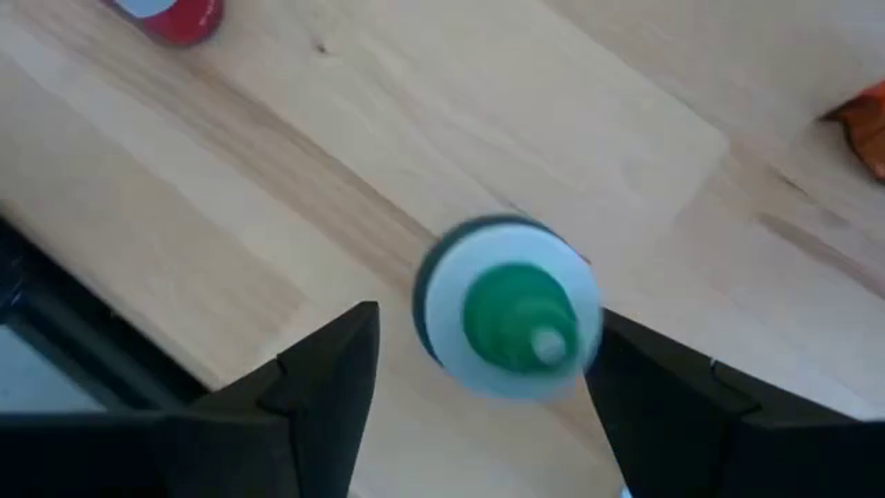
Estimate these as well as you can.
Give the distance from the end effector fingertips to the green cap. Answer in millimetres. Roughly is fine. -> 50
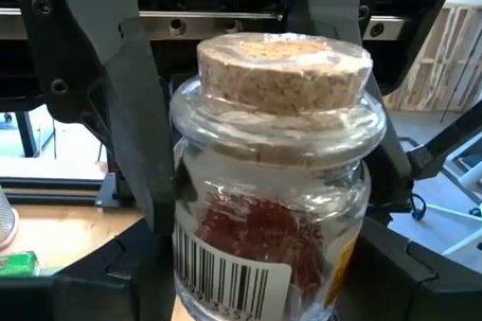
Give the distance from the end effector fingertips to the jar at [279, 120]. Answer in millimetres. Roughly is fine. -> 63
